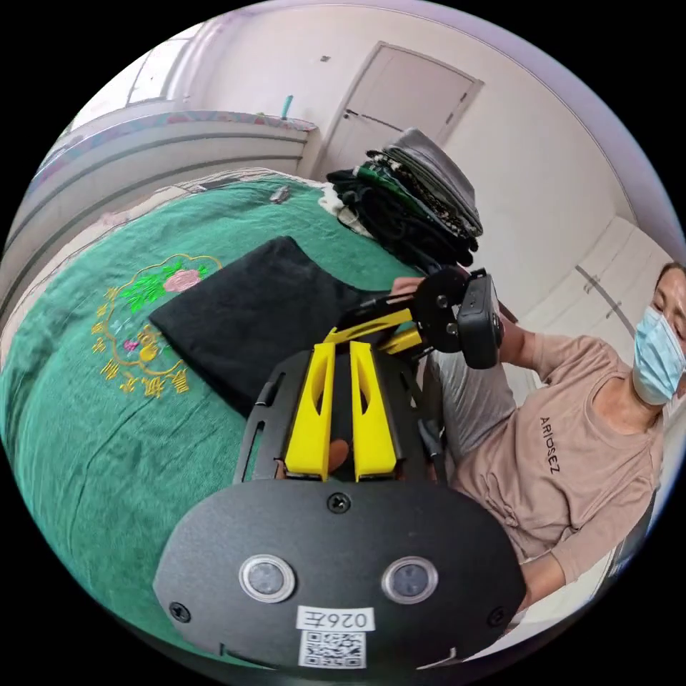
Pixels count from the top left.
(1) how far away is the point at <196, 364> from the camera in this shot
I need it in cm.
Solution: 21.8cm
(2) 50cm — is the point at <228, 254> closer than that to the camera? (Y/N)
Solution: Y
(3) Please compute the straight-line distance between the point at <186, 401> and the point at <299, 241>. I need it in cm.
Solution: 41.1cm
(4) Length of the straight line joining the point at <199, 234> and the point at <228, 254>, in cm?
Solution: 11.5cm
